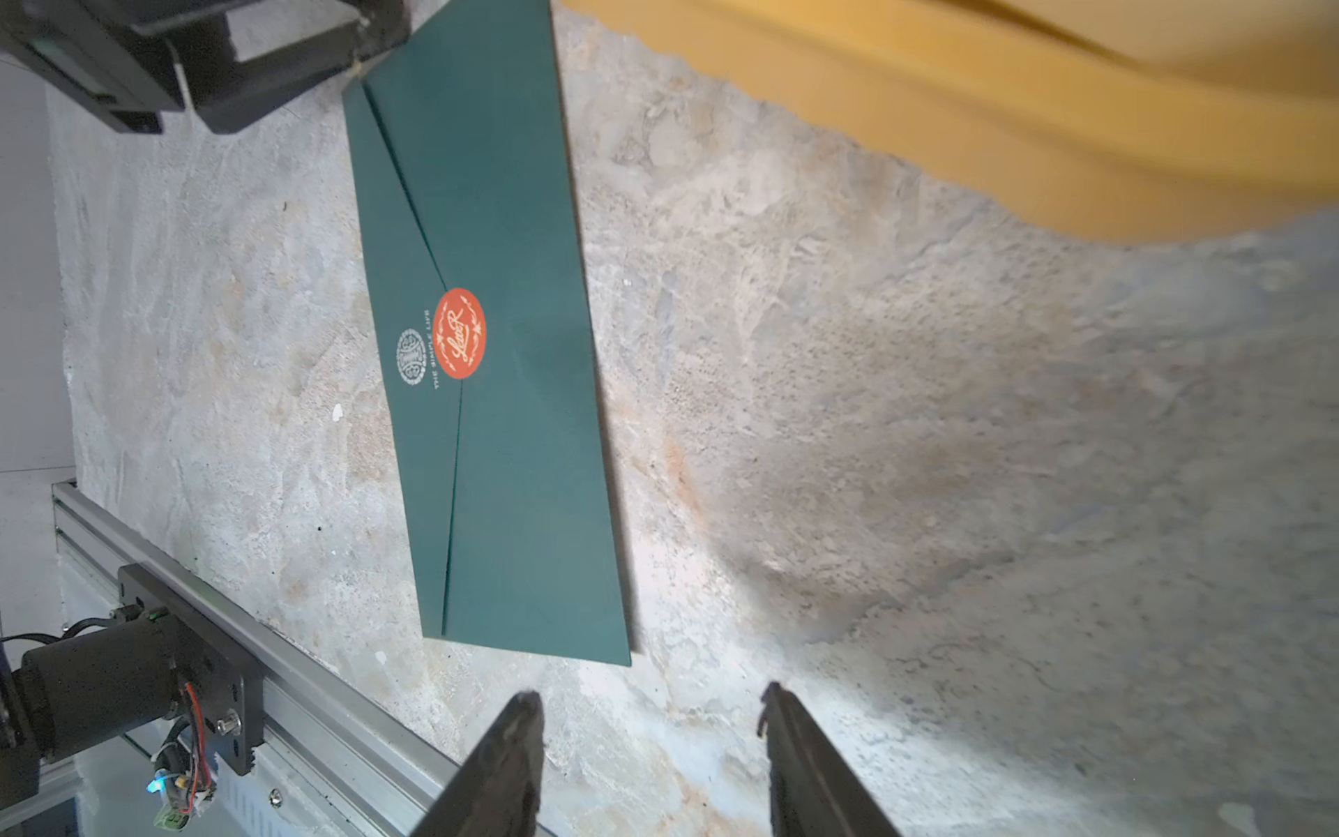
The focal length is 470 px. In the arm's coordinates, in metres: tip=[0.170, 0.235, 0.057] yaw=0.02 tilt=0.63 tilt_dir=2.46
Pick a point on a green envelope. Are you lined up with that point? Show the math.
Green envelope: at (457, 141)
Where the gripper would land if it went straight down: (732, 618)
Offset right in the picture ~ -0.108 m
Offset up in the picture ~ 0.148 m
Picture right, in the arm's axes = (cos(yaw), sin(yaw)) = (cos(0.02), sin(0.02)) = (1.000, 0.020)
Picture up, in the arm's axes = (-sin(yaw), cos(yaw)) = (-0.020, 1.000)
Move = offset right * picture right + offset up * picture up = -0.108 * (1.000, 0.020) + 0.148 * (-0.020, 1.000) = (-0.111, 0.146) m
New position = tip + move = (0.170, 0.235) + (-0.111, 0.146) = (0.059, 0.381) m
Length of the move = sqrt((-0.111)**2 + 0.146**2) = 0.183 m
Lined up (within 0.02 m)? 0.183 >= 0.02, so no
